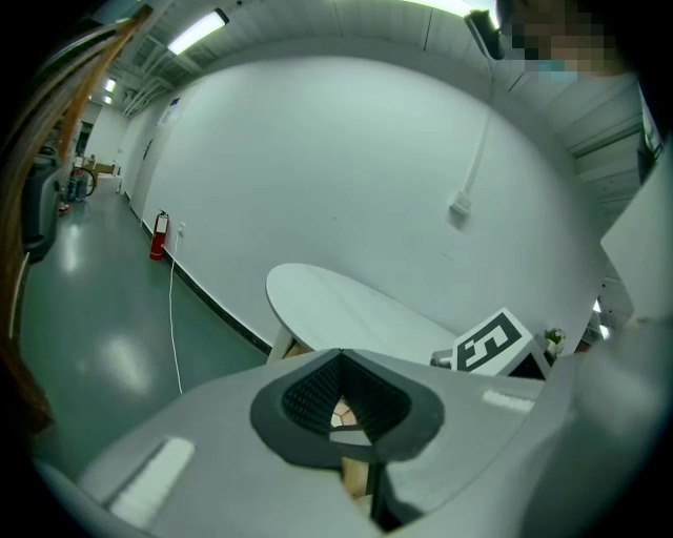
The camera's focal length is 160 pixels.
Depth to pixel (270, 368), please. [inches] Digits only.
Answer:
3.0
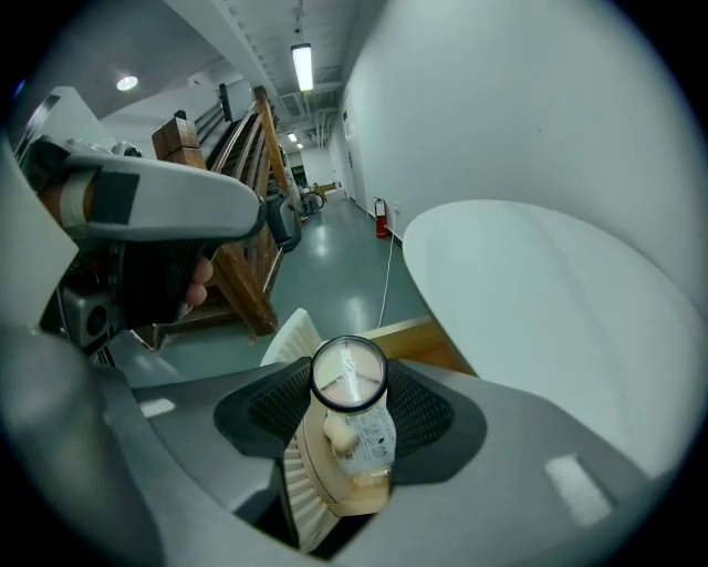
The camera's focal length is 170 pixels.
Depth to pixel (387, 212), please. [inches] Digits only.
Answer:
69.3
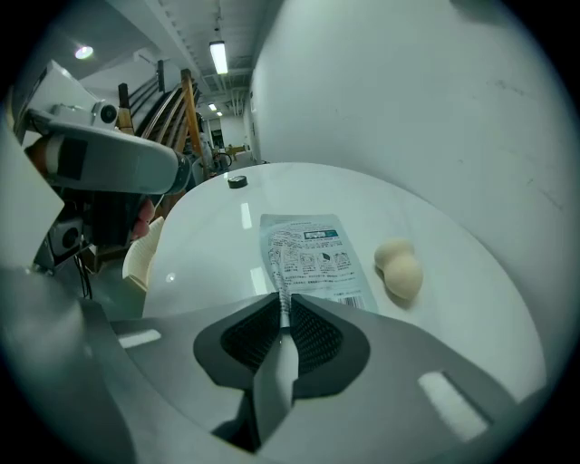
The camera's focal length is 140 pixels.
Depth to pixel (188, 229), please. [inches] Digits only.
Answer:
8.0
